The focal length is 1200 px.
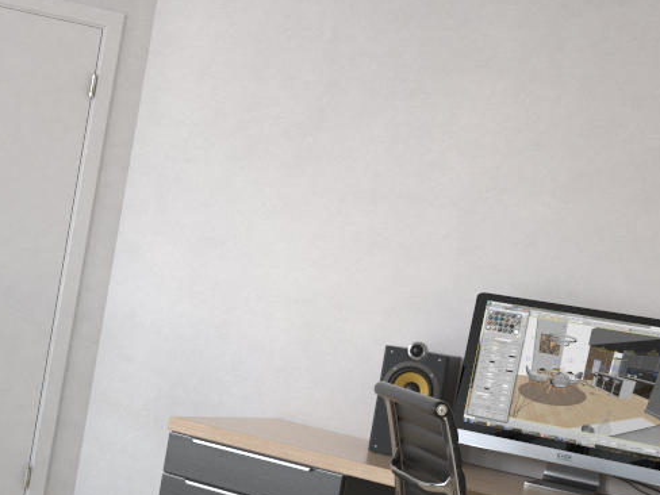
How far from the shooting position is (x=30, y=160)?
4509mm

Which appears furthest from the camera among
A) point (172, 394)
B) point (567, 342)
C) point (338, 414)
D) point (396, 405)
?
point (172, 394)

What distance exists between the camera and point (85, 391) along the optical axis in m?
4.56

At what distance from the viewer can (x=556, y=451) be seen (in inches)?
136

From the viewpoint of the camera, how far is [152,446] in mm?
4386

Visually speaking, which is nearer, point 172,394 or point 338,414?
point 338,414

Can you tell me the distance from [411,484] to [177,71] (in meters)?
2.24

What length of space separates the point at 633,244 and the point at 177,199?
1713mm

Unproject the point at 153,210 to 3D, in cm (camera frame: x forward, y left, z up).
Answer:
(452, 67, 14)

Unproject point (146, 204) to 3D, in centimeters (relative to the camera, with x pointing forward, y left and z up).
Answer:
(454, 70, 16)

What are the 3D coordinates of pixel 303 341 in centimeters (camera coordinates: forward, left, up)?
(413, 9, -32)

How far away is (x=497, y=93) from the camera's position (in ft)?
12.8

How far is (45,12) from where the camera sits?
14.9 feet

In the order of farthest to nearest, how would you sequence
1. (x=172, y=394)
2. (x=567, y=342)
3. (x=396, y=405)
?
(x=172, y=394) > (x=567, y=342) > (x=396, y=405)

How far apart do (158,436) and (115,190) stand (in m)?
0.96

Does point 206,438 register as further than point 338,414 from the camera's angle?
No

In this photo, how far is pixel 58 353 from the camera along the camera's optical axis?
4522mm

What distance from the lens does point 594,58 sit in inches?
148

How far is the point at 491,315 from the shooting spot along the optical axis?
3.63 meters

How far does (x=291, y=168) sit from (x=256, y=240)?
0.93ft

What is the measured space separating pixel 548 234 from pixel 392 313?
579 millimetres

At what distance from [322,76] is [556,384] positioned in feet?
4.63

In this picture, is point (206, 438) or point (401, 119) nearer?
point (206, 438)
